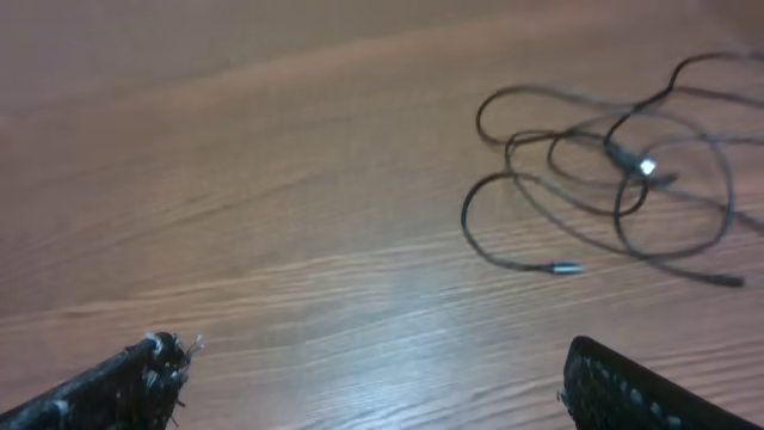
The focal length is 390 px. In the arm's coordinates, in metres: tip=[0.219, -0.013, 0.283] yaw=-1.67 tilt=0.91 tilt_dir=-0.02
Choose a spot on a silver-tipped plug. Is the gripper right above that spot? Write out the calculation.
Silver-tipped plug: at (561, 269)
Going straight down, the gripper lands at: (413, 399)
Error right in the image ≈ 0.159 m
Error up in the image ≈ 0.123 m
Image right, in the arm's axes = (cos(yaw), sin(yaw)) = (cos(-1.67), sin(-1.67)) = (-0.099, -0.995)
Image up, in the arm's axes = (-sin(yaw), cos(yaw)) = (0.995, -0.099)
Move = error right · image right + error up · image up = 0.159 · (-0.099, -0.995) + 0.123 · (0.995, -0.099) = (0.107, -0.170) m
New position = tip + move = (0.219, -0.013) + (0.107, -0.170) = (0.326, -0.183) m
Distance to move = √(0.107² + (-0.170)²) = 0.201 m
Lined up (within 0.02 m)? 0.201 ≥ 0.02, so no
